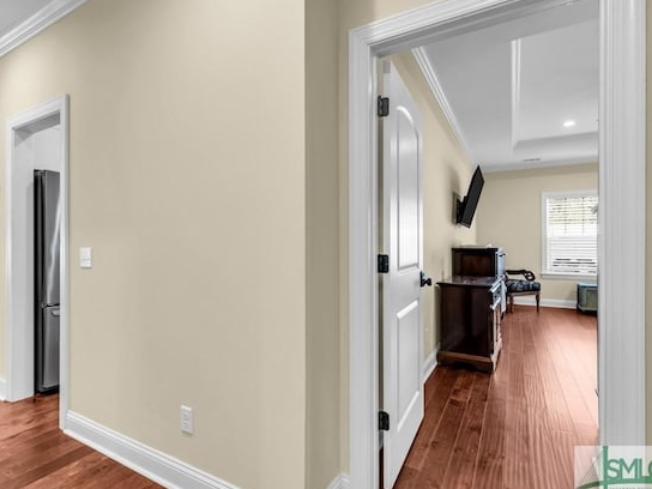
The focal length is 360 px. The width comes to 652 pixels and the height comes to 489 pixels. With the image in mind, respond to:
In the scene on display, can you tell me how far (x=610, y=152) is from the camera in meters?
1.19

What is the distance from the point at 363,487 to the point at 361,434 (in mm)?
225

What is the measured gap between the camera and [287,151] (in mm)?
1412

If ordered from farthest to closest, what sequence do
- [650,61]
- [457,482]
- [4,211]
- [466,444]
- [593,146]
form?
[593,146] → [4,211] → [466,444] → [457,482] → [650,61]

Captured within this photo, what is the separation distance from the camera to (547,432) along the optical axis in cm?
227

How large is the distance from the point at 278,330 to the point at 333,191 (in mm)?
635

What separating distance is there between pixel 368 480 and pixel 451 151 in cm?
388

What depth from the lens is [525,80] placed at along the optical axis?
348cm

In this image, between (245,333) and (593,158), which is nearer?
(245,333)

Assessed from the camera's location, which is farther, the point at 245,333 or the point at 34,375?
the point at 34,375

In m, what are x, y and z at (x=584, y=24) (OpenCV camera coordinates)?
(1.78, -1.52, 2.55)

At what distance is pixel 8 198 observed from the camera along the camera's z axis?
8.60ft

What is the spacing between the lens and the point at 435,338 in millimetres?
3591

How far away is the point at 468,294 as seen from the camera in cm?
344

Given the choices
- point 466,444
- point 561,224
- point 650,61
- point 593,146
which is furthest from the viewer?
point 561,224

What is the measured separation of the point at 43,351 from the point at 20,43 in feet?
7.56

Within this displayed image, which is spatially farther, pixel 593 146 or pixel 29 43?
pixel 593 146

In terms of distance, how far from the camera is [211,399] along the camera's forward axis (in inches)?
63.5

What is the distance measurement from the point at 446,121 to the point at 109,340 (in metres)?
3.83

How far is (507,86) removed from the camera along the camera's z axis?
336 cm

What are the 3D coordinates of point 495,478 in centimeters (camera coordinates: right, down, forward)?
(84, 116, 183)

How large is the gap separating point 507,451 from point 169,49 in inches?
110

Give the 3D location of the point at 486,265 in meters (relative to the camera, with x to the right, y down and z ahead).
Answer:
(1.78, 0.23, 4.10)
